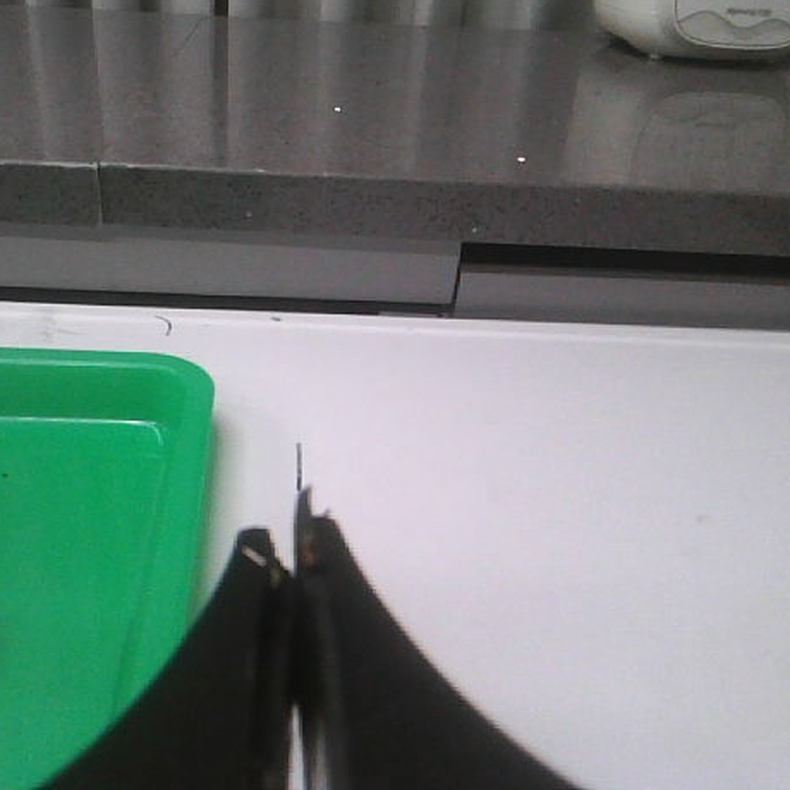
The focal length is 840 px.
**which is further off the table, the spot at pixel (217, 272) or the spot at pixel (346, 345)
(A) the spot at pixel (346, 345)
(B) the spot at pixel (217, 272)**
B

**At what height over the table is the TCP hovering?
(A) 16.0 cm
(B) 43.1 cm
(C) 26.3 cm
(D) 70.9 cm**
A

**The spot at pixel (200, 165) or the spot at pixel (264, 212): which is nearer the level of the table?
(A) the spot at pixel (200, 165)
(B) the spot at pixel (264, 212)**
B

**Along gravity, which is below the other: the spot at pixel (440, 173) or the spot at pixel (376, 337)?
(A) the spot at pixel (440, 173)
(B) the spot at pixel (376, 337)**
B

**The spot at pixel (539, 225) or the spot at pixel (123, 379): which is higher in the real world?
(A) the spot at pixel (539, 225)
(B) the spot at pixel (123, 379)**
A

